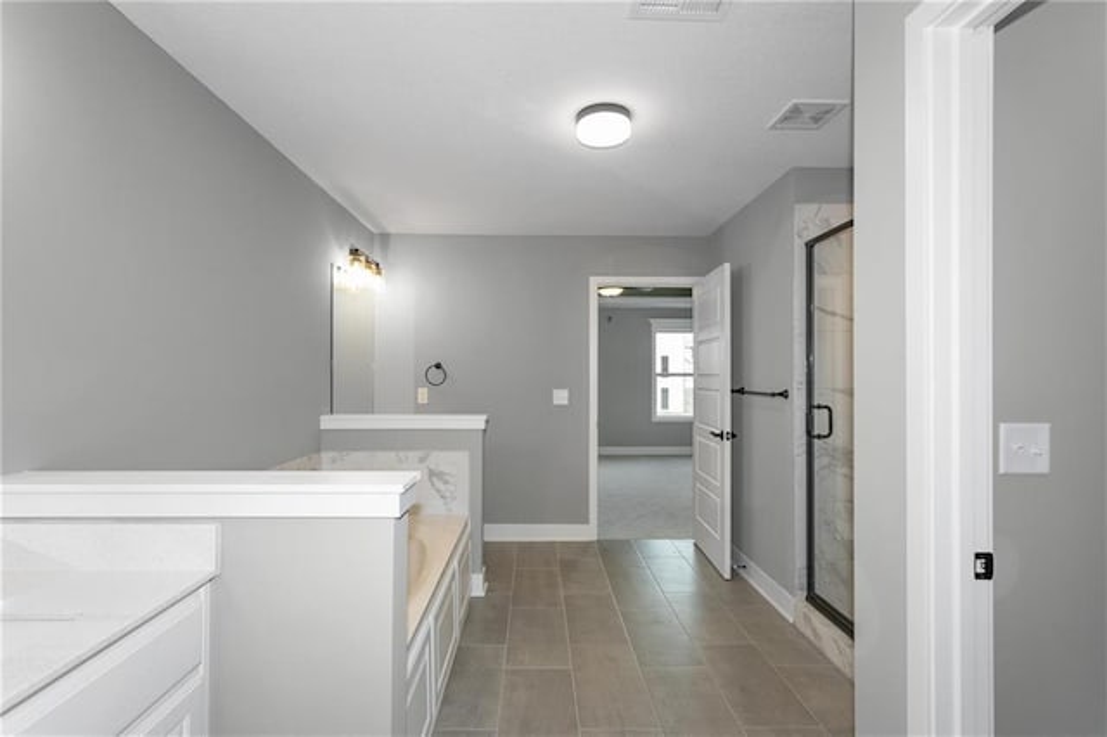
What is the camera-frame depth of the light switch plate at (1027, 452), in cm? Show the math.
Edges: (997, 448), (1050, 448)
True size across the line of sight ≈ 11.6 cm
Apparent size = 1050 − 997 = 53 px
Focal length ≈ 580 px
Depth = focal length × true size ÷ apparent size = 580 × 11.6 ÷ 53 = 126.9 cm
